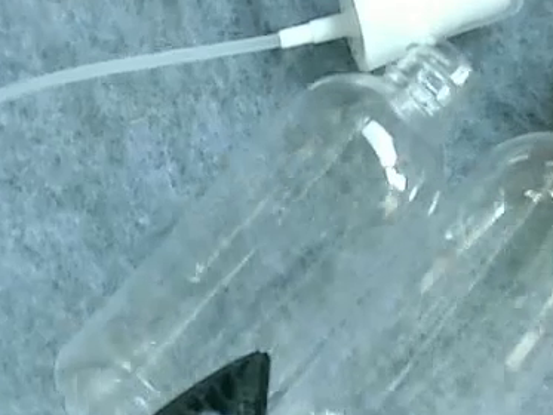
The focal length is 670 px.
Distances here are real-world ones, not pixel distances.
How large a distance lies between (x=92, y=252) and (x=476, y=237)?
0.328ft

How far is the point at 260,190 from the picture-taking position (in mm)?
175

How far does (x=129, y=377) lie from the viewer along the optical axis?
176 mm

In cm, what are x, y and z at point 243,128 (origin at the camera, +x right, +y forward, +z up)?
(-0.8, 17.6, 2.0)

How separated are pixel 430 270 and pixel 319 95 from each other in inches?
2.12

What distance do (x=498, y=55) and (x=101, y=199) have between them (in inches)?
4.29

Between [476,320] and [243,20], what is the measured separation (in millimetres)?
98

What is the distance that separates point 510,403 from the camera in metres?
0.17

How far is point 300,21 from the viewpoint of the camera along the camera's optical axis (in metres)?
0.17

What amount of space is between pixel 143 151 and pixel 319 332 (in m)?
0.07

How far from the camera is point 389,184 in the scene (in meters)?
0.17

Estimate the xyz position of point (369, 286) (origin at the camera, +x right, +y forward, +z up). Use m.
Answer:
(0.024, 0.172, -0.021)

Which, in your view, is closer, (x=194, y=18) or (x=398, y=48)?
(x=398, y=48)

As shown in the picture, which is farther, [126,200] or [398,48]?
[126,200]

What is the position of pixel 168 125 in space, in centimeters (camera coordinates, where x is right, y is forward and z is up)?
(-2.8, 17.7, 2.1)

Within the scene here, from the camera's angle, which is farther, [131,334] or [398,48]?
[131,334]

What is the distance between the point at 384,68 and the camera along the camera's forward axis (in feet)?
0.53

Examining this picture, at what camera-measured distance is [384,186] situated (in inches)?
6.78

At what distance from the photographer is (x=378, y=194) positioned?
0.565 ft

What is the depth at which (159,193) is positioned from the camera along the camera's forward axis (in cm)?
17.7

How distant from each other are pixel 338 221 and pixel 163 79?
5.8 centimetres
